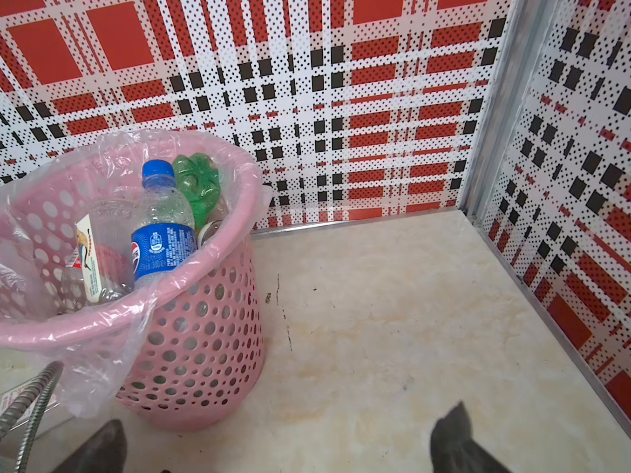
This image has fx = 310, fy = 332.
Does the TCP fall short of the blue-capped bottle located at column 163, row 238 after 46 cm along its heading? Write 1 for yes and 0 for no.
0

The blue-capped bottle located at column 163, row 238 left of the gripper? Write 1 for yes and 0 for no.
1

